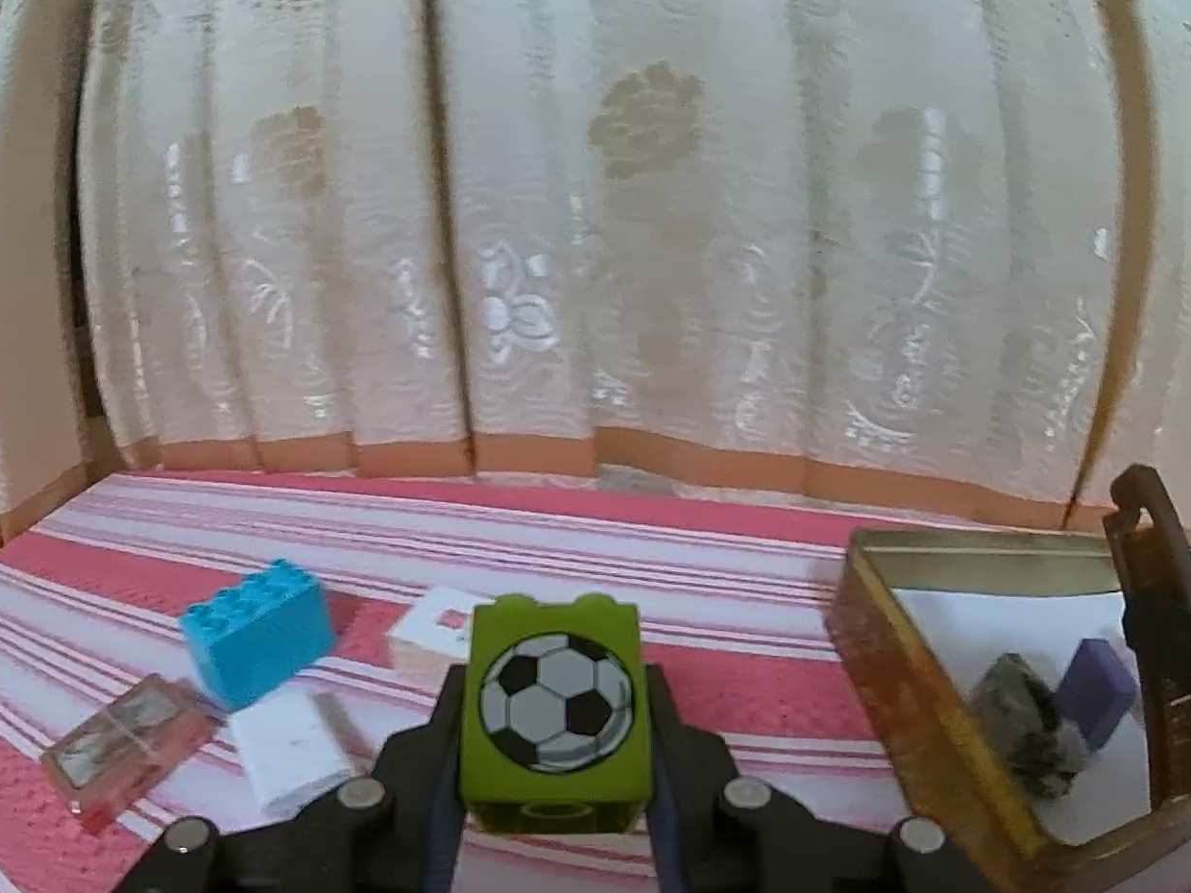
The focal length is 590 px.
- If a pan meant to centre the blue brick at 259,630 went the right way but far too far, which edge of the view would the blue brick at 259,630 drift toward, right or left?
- right
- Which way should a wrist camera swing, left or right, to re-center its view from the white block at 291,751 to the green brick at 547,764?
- right
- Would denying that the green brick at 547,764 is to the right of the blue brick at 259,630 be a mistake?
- yes
